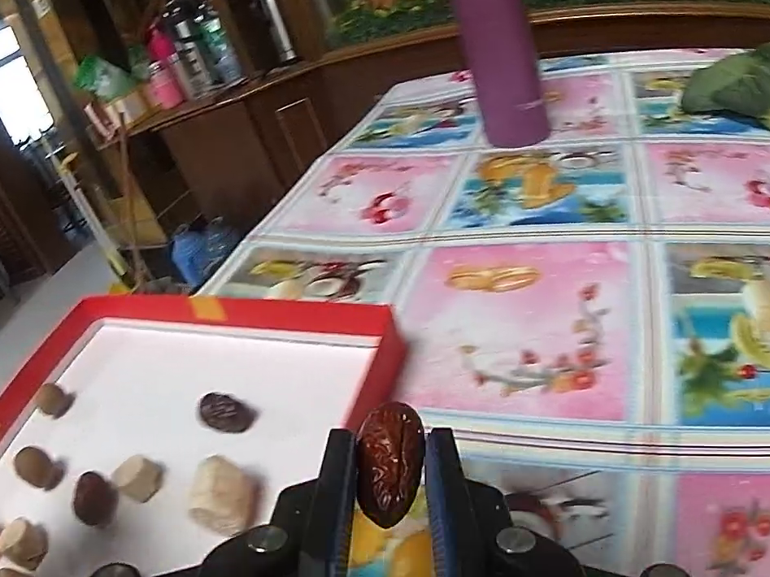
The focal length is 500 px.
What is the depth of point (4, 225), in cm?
290.3
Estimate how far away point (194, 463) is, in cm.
22.7
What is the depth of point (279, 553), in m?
0.073
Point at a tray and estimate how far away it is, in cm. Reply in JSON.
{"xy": [302, 335], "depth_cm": 27.3}
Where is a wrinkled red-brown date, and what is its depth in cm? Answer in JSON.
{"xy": [389, 461], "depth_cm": 11.6}
